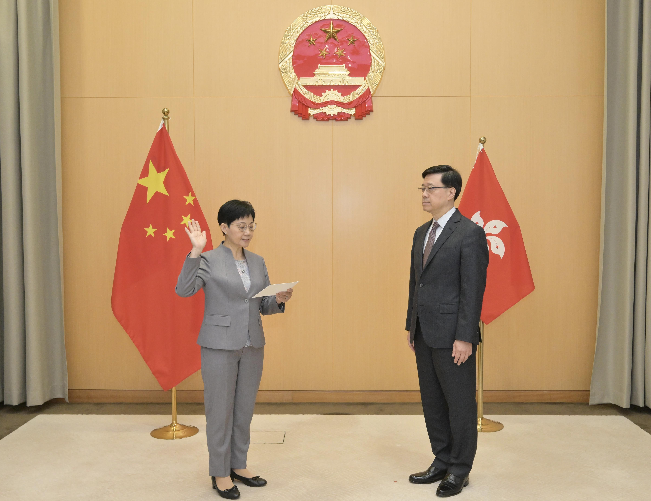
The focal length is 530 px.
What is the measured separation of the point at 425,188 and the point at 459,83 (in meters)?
1.76

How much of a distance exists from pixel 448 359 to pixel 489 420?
4.32 ft

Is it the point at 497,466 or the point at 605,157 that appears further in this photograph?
the point at 605,157

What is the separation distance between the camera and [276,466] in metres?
2.96

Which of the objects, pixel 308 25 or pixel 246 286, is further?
pixel 308 25

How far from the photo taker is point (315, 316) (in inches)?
163

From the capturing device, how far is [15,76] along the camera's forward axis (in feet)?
12.8

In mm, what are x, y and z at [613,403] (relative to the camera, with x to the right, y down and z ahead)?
(2160, 1147, 3943)

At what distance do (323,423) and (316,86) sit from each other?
2.49 meters

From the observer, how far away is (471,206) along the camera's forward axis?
141 inches

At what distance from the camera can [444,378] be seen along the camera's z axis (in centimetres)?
263

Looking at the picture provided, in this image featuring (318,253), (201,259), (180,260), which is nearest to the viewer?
(201,259)

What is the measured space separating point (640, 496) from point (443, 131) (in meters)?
2.67

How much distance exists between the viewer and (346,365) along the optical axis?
4142mm

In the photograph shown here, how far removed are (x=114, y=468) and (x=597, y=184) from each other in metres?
3.86

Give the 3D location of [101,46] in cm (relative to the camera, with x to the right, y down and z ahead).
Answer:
(-172, -156, 406)

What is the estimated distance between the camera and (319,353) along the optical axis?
13.6ft

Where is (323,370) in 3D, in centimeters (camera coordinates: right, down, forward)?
(-2, 94, 414)

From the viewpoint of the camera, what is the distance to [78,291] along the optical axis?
413 centimetres

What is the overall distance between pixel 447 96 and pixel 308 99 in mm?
1071

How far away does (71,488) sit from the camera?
270 cm

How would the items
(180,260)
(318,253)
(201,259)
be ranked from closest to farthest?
(201,259) < (180,260) < (318,253)

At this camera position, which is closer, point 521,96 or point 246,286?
point 246,286
